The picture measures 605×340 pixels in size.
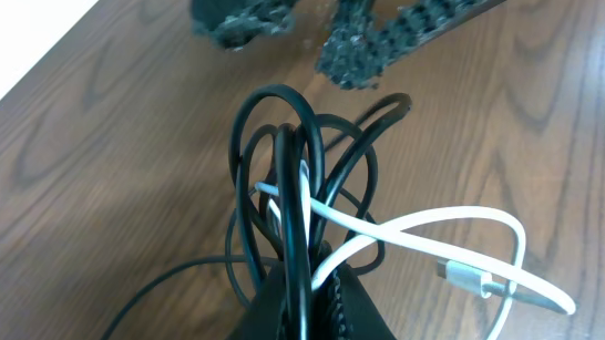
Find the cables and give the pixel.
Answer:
[289, 215]

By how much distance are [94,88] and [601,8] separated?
60.4 cm

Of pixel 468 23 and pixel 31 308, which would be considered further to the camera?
pixel 468 23

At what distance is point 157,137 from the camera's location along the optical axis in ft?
1.232

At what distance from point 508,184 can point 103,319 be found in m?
0.360

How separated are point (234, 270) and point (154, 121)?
18.8cm

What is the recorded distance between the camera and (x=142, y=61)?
1.415 feet

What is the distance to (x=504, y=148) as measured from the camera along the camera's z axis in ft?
1.090

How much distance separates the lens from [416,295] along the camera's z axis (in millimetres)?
280

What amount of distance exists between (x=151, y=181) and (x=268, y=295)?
30.7cm

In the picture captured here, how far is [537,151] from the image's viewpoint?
32.8 cm

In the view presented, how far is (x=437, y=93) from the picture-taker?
1.212 ft

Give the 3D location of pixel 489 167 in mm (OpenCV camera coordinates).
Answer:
(173, -2, 325)

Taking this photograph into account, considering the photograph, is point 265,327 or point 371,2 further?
point 371,2

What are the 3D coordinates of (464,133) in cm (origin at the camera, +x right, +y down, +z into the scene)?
(15.9, -3.6, 34.4)

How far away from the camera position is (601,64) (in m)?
0.369

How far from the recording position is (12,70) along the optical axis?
42.1 cm

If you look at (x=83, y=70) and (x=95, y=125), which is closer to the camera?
(x=95, y=125)
